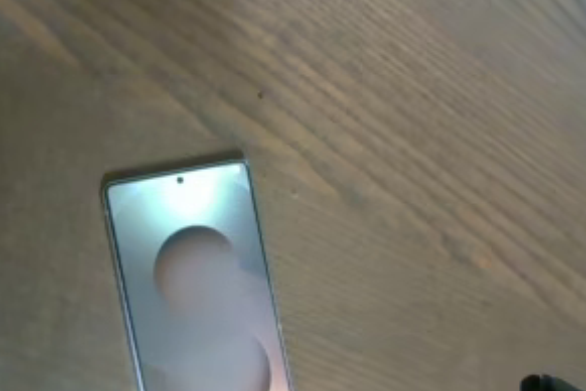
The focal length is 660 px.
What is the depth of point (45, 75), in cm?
31.1
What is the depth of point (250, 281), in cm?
33.5
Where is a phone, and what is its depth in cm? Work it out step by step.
Pixel: (204, 333)
Endpoints: (132, 351), (278, 323)
Size in pixels = √((278 − 132)² + (351 − 323)²) = 149 px
Physical size ≈ 7.7 cm
Depth = focal length × physical size / size in pixels = 660 × 7.7 / 149 = 34.1 cm
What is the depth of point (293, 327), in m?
0.357
